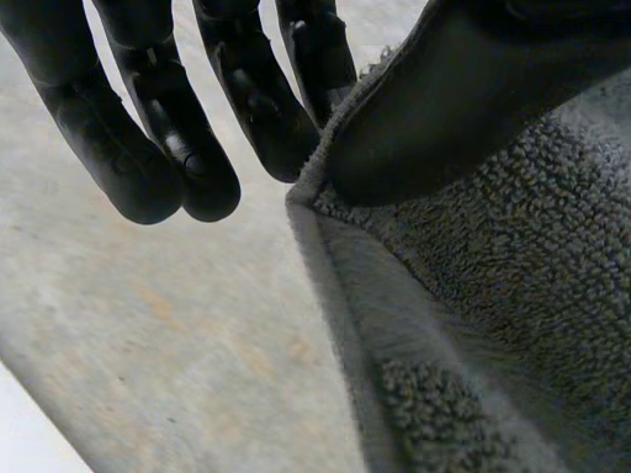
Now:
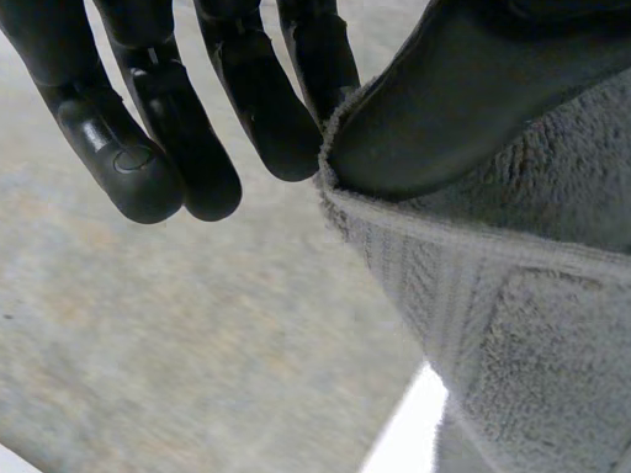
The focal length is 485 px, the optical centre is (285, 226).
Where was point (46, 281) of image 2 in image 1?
[209, 395]
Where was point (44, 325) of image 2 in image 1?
[201, 436]
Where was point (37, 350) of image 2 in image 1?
[191, 457]
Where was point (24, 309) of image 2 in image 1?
[186, 417]
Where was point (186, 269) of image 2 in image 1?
[335, 410]
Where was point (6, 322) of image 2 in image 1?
[169, 425]
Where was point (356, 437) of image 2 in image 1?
out of view
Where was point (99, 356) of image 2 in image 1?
out of view
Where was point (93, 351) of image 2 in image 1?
[239, 469]
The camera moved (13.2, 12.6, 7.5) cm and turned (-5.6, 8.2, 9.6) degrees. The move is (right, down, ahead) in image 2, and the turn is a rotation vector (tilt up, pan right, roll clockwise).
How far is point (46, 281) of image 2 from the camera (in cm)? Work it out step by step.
In image 1: (209, 395)
Lens distortion: small
Without the rotation = (209, 395) rotated by (5.6, -8.2, -9.6) degrees = (165, 364)
Disparity in x = 165 − 46 = 119 px
Pixels from centre = 165 − 285 = -120 px
Depth = (focal length × move right − pixels from centre × move ahead) ÷ disparity = (485 × 13.2 − (-120) × 7.5) ÷ 119 = (6402 − (-900)) ÷ 119 = 7302 ÷ 119 = 61.4 cm
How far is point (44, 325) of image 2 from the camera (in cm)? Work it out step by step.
In image 1: (201, 436)
Lens distortion: small
Without the rotation = (201, 436) rotated by (5.6, -8.2, -9.6) degrees = (165, 404)
Disparity in x = 165 − 44 = 121 px
Pixels from centre = 165 − 285 = -120 px
Depth = (focal length × move right − pixels from centre × move ahead) ÷ disparity = (485 × 13.2 − (-120) × 7.5) ÷ 121 = (6402 − (-900)) ÷ 121 = 7302 ÷ 121 = 60.3 cm
